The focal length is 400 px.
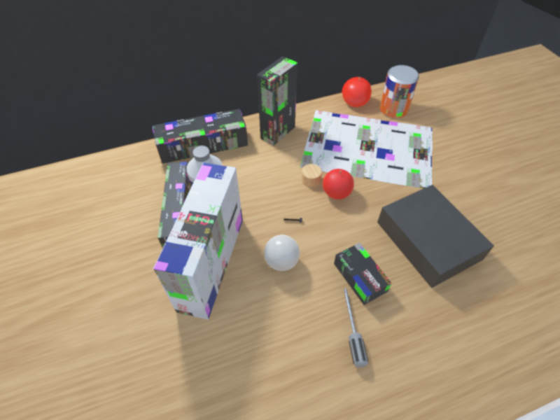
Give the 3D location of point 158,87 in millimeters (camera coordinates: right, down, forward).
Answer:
(-344, -348, 1129)

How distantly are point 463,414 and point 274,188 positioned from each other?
1.765 feet

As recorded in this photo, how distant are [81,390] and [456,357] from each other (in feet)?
1.994

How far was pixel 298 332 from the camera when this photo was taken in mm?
684

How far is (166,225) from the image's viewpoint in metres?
0.777

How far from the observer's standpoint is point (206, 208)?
64.6 centimetres

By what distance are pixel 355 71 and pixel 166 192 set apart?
834 mm

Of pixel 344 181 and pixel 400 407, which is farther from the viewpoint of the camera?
pixel 344 181

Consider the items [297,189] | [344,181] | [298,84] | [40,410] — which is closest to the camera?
[40,410]

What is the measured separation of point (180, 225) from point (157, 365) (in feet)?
0.774

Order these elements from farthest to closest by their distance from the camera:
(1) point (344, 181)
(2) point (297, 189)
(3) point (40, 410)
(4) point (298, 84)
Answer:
1. (4) point (298, 84)
2. (2) point (297, 189)
3. (1) point (344, 181)
4. (3) point (40, 410)

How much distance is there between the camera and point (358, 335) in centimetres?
65.8

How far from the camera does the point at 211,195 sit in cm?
66.2

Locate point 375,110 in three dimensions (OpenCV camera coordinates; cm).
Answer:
(25.0, -26.1, 104.3)

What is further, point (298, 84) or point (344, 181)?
point (298, 84)

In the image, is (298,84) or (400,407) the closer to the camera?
(400,407)

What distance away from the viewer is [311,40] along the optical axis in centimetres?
119.4

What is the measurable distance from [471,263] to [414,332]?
0.177 meters

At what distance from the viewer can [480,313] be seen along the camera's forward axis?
70.5cm

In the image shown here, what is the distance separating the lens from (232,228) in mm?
754

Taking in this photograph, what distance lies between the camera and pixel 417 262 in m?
0.742

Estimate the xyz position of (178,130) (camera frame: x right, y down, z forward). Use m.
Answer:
(-0.230, -0.180, 0.904)

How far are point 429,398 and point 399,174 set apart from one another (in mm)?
472
